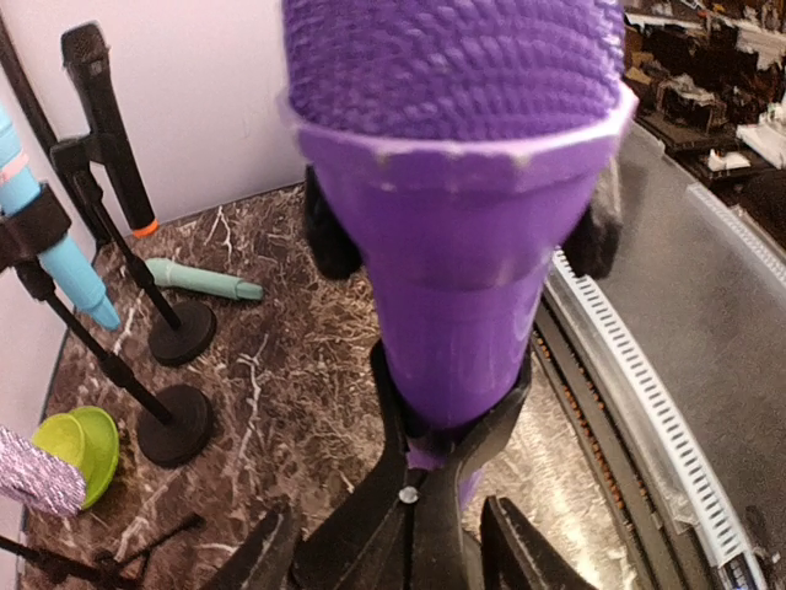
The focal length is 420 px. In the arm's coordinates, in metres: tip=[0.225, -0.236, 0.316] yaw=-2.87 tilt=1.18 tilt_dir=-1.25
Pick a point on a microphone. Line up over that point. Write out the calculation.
Microphone: at (86, 52)
Going straight down, the gripper lands at: (393, 520)
Gap right in the picture ≈ -0.256 m
Gap up in the picture ≈ 0.322 m
Picture right, in the arm's axes = (cos(yaw), sin(yaw)) = (cos(-2.87), sin(-2.87)) = (-0.963, -0.268)
Picture up, in the arm's axes = (-sin(yaw), cos(yaw)) = (0.268, -0.963)
Move = gap right × picture right + gap up × picture up = -0.256 × (-0.963, -0.268) + 0.322 × (0.268, -0.963) = (0.333, -0.241) m
New position = tip + move = (0.225, -0.236) + (0.333, -0.241) = (0.558, -0.477) m
Distance to move = √(0.333² + (-0.241)²) = 0.411 m
Lined up before moving (within 0.02 m)? 0.411 ≥ 0.02, so no
